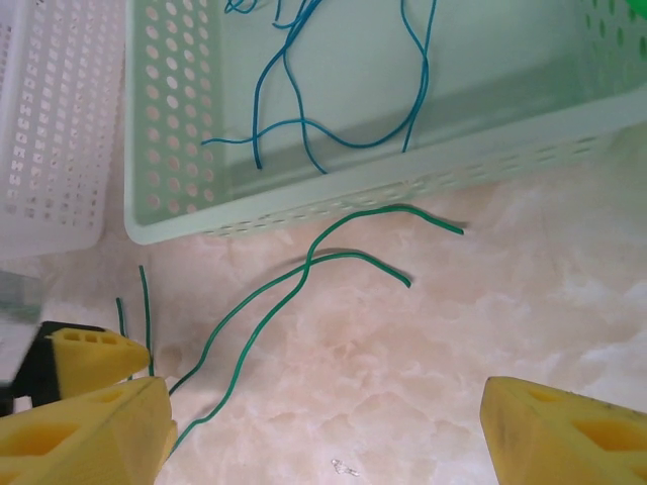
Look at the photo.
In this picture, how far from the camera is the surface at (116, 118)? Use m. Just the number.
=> 0.378
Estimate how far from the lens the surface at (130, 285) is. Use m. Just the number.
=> 0.342
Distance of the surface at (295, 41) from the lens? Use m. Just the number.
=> 0.289
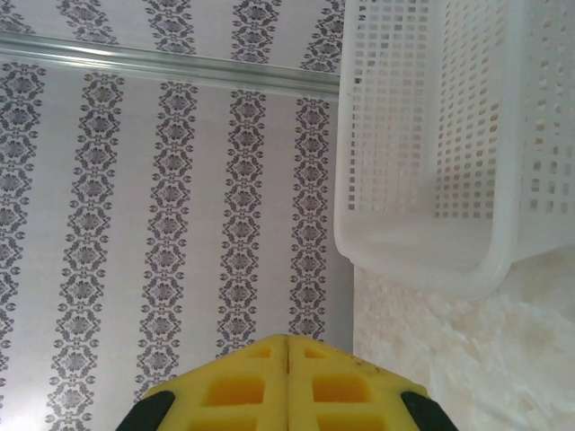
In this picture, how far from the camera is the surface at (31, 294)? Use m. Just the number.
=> 0.592
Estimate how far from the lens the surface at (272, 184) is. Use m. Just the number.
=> 0.694
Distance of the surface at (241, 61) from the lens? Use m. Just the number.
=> 0.676
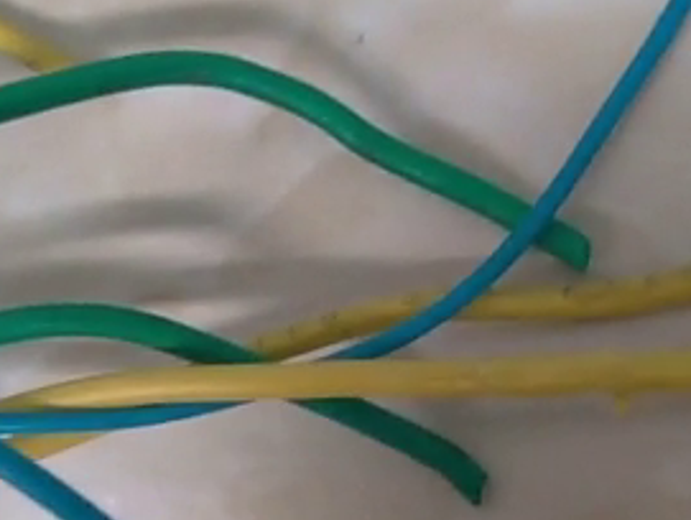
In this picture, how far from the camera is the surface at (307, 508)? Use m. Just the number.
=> 0.098
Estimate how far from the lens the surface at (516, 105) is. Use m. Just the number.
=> 0.092
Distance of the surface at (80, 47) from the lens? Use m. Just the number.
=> 0.112
